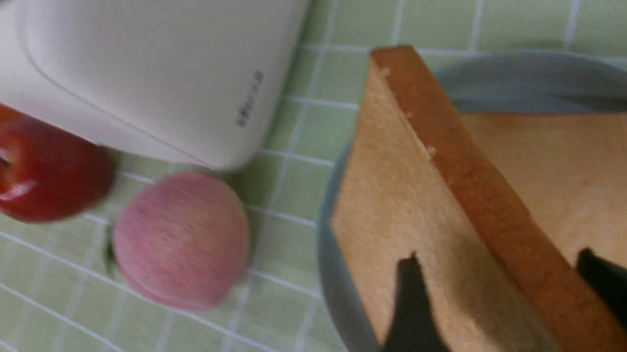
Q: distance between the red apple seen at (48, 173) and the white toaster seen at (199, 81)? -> Looks like 6.0 inches.
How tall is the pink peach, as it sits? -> It's 2.9 inches tall.
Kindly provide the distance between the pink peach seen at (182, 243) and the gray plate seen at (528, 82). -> The distance is about 7.9 inches.
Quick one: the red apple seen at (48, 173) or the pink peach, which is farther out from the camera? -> The red apple is further.
